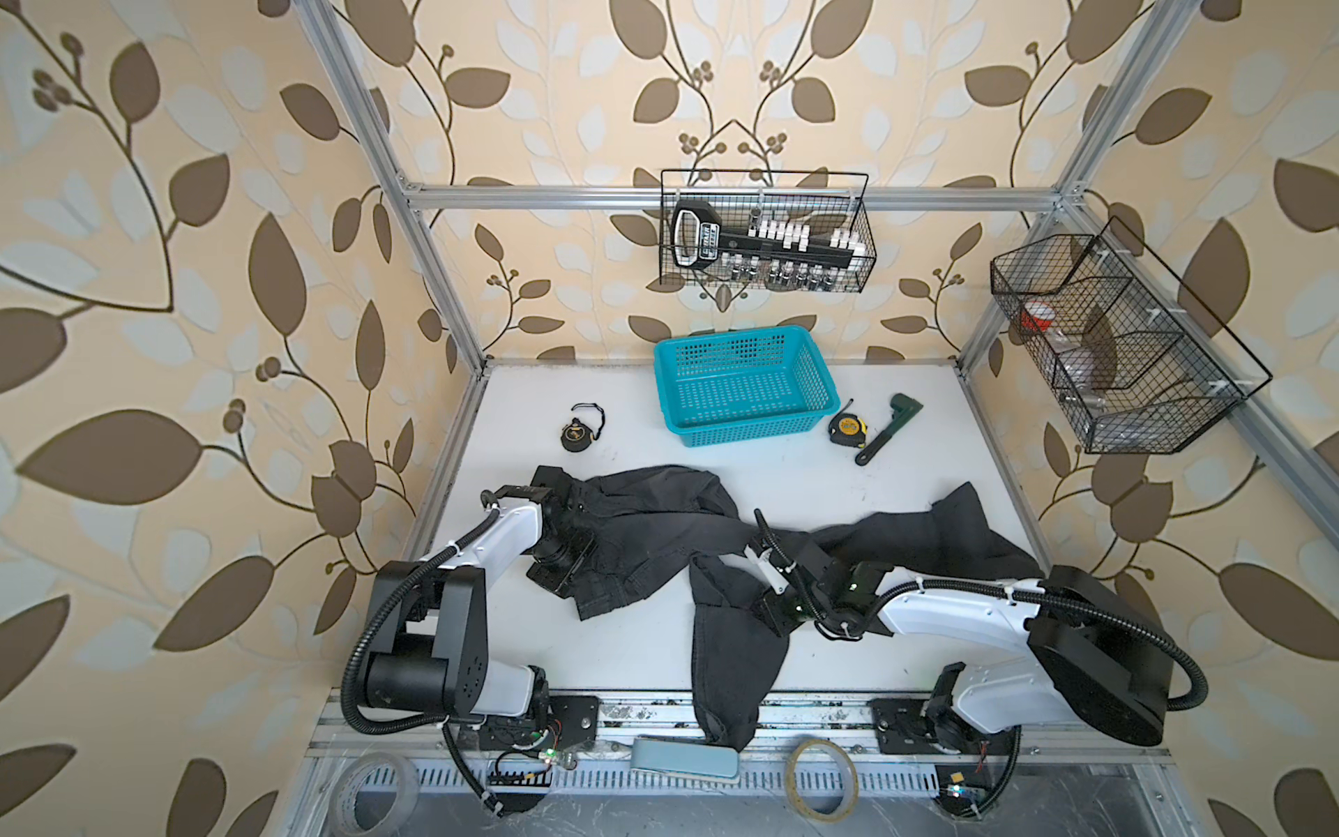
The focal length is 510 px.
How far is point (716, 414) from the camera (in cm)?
113.5
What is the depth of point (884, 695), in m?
0.787
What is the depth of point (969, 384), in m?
1.250
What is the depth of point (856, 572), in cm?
67.0
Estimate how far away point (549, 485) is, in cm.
74.9
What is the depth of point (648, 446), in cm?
107.4
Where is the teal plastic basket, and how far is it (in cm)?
(745, 385), 119.2 cm
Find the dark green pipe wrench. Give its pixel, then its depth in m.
(904, 408), 1.125 m
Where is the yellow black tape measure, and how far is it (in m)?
(847, 429), 1.075 m
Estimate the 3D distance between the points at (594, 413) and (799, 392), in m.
0.462
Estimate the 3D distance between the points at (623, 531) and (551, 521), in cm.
21.4
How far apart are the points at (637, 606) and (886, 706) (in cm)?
41.2
